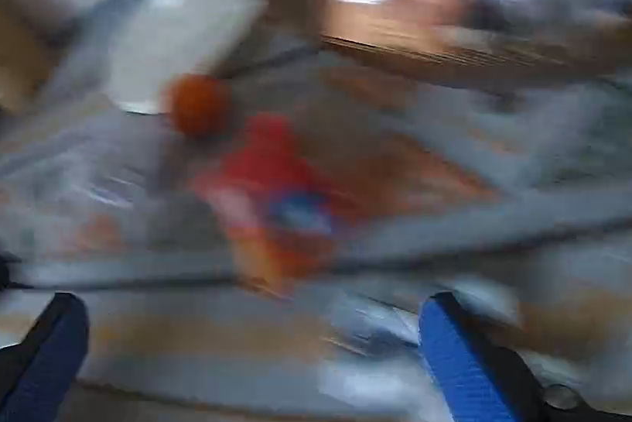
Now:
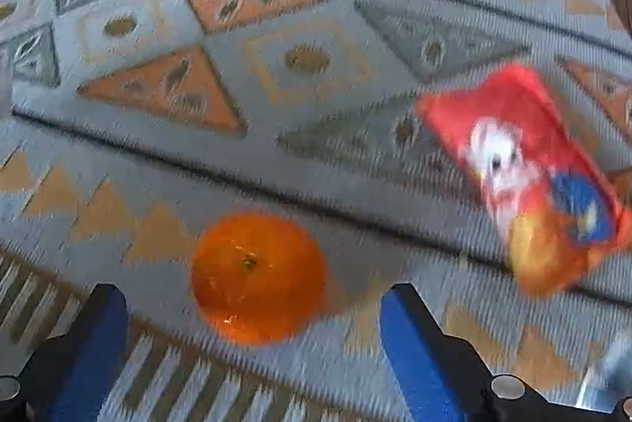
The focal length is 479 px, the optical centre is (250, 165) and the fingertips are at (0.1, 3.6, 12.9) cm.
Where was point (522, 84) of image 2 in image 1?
[265, 128]
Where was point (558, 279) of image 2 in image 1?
[300, 275]
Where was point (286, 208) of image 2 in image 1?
[165, 288]
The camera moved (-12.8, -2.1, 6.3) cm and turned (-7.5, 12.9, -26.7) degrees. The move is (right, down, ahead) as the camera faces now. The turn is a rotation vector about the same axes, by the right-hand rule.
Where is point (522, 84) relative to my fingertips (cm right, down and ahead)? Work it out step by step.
Match in image 1: (265, 128)
Lens distortion: too large to triangulate
Estimated depth ≈ 14.9 cm
Right of the camera ≈ 9.7 cm
Down from the camera ≈ -2.9 cm
From the fingertips = (right, down, depth) - fingertips = (9.7, -2.9, 14.9) - (0.1, 3.6, 12.9) = (9.6, -6.5, 2.0) cm
If I closed now, would that point be between the fingertips? no
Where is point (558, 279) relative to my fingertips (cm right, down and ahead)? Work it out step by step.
Match in image 1: (300, 275)
Lens distortion: too large to triangulate
Estimated depth ≈ 11.2 cm
Right of the camera ≈ 8.7 cm
Down from the camera ≈ 3.2 cm
From the fingertips = (right, down, depth) - fingertips = (8.7, 3.2, 11.2) - (0.1, 3.6, 12.9) = (8.6, -0.4, -1.7) cm
If I closed now, would that point be between the fingertips? no
